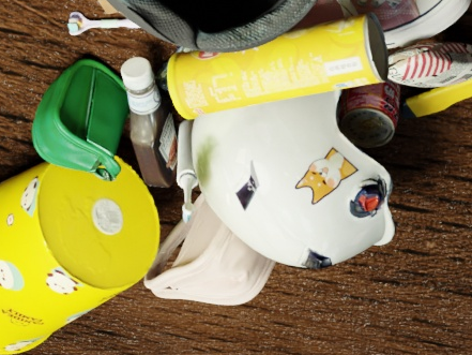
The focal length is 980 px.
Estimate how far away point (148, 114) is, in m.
1.185
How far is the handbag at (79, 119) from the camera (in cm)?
120.5
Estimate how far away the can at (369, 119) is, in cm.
111.5
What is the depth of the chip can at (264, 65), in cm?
97.8
